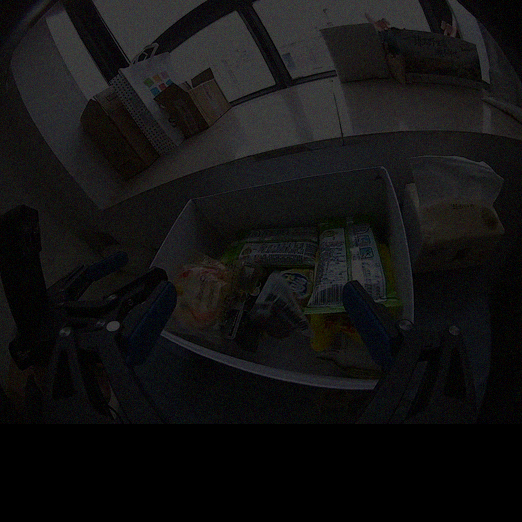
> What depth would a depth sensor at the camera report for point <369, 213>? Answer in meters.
0.225
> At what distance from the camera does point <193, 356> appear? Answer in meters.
0.254
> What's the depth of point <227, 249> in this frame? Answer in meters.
0.304
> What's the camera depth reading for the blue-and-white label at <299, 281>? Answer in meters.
0.213
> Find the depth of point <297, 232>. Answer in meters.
0.270
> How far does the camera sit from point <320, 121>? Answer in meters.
0.299
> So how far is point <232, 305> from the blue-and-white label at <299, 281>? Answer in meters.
0.091
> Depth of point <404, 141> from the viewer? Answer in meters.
0.200
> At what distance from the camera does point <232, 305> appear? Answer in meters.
0.238
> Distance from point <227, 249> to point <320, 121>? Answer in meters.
0.264
